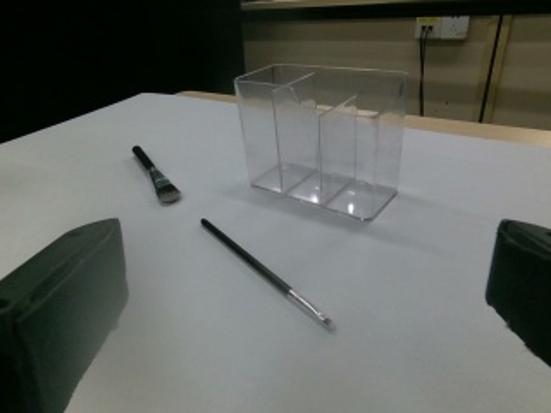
### the point at (x=376, y=388) further from lens than the point at (x=476, y=61)
Reply YES or NO.
NO

### Does the gap between the lens and the point at (x=512, y=231) exceed 3.1 cm? Reply YES or NO.
YES

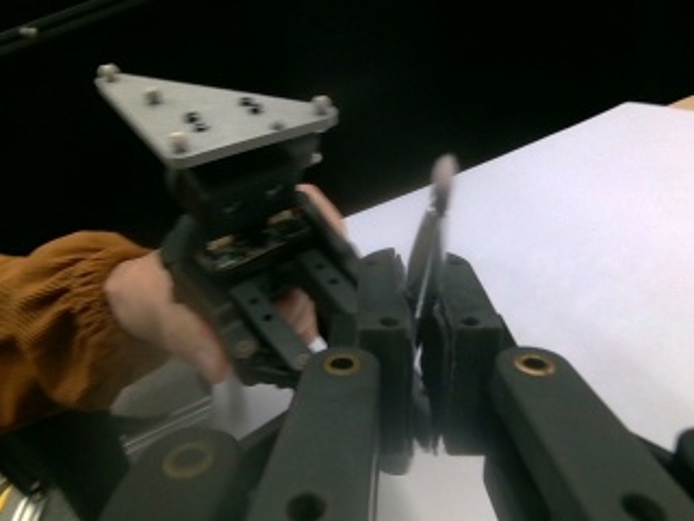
### the point at (x=543, y=244) further from lens than the point at (x=619, y=276)
Reply YES or NO.
YES

### Does the gap between the lens and the point at (x=181, y=289) exceed 30 cm? Reply YES or NO.
NO

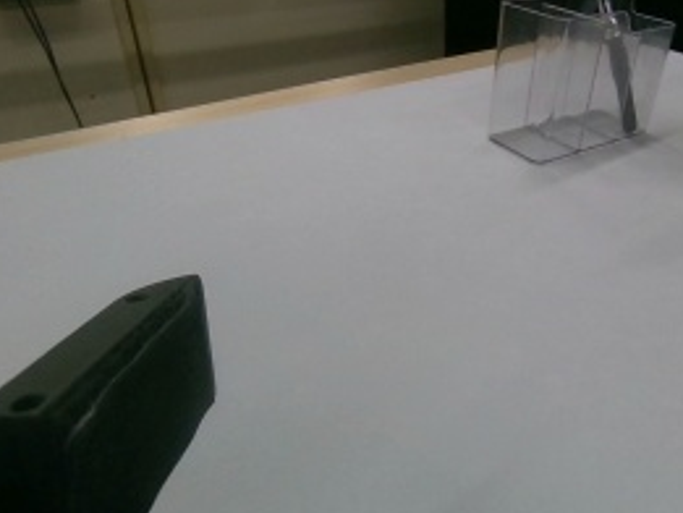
### the point at (x=563, y=320) further from lens than the point at (x=45, y=383)
Reply YES or NO.
YES

### Does the gap between the lens and the point at (x=119, y=239) exceed 20 cm? Reply YES or NO.
YES

